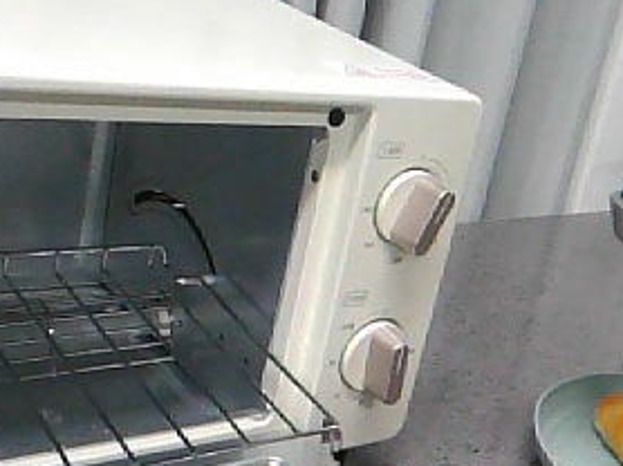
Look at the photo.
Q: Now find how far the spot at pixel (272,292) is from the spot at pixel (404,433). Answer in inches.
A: 5.4 inches
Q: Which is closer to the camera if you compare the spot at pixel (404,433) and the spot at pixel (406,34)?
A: the spot at pixel (404,433)
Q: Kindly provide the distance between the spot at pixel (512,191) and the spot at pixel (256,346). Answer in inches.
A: 21.8 inches
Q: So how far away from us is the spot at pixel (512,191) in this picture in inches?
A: 40.4 inches
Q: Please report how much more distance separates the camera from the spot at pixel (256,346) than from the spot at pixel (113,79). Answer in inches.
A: 5.4 inches
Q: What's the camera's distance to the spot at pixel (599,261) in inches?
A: 36.8 inches
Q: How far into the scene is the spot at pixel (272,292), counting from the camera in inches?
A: 20.7 inches
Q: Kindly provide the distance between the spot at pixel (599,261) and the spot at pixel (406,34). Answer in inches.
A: 10.2 inches
